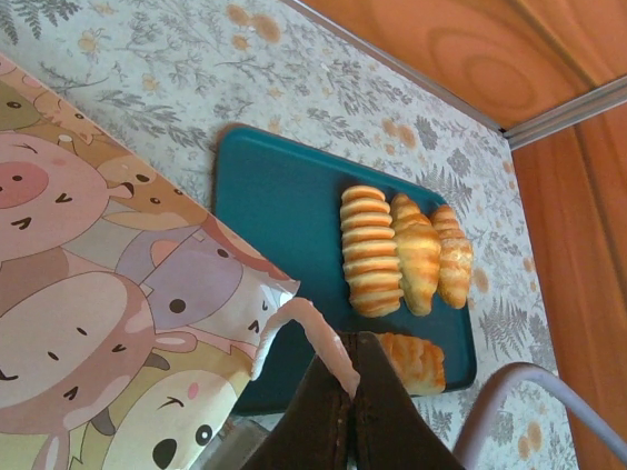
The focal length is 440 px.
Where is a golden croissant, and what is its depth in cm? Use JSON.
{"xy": [415, 236], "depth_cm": 51.7}
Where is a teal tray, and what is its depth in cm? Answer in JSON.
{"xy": [279, 186], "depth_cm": 46.0}
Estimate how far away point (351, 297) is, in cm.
46.0
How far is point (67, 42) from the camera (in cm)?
36.0
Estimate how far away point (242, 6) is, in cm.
51.7
